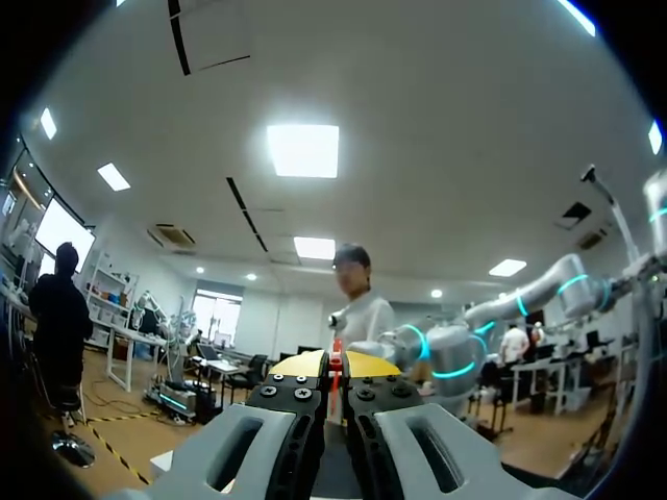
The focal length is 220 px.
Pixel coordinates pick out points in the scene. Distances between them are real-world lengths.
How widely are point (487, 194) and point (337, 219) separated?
180.0cm

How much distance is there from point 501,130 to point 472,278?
3.395 metres

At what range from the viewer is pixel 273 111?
1.389m

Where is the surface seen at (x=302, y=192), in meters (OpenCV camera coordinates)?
(-0.379, -0.694, 2.252)

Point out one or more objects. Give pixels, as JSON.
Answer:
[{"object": "red strip", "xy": [336, 367]}]

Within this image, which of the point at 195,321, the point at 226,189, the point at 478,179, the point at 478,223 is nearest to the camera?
the point at 478,179

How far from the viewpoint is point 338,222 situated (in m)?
2.719

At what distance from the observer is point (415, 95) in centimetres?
119.0

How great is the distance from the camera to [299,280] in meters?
4.449

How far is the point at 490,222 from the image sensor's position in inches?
92.77

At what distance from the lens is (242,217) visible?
8.866ft

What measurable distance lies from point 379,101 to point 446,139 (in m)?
0.648

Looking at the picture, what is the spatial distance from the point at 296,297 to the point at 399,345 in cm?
462.0

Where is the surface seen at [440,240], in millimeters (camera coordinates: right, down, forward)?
(1420, -244, 2851)

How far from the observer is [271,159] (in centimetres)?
185.2

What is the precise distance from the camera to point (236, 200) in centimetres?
238.7

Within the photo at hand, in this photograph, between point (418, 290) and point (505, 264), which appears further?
point (418, 290)

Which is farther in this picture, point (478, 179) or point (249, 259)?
point (249, 259)
